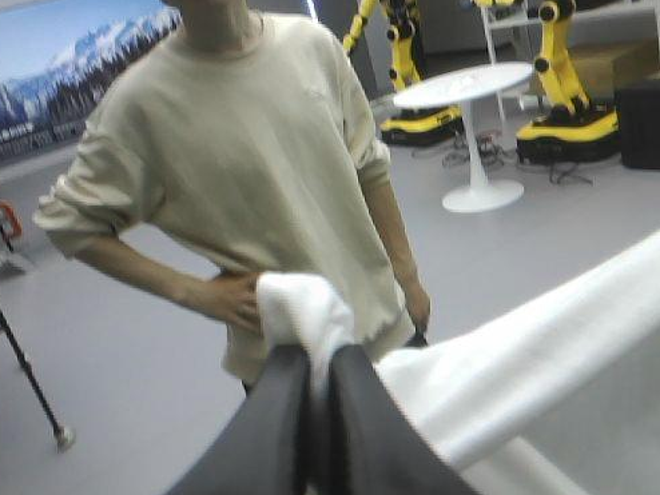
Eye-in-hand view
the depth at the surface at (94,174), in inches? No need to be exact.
34 inches from the camera.

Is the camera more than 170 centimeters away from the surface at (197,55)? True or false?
False.

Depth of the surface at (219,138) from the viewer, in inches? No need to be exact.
Depth: 34 inches.

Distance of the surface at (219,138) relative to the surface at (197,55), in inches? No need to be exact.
It comes to 4 inches.

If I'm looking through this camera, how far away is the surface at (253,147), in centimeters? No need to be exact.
It's roughly 87 centimeters from the lens.

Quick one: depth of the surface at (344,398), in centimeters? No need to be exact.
The camera is 10 centimeters from the surface at (344,398).

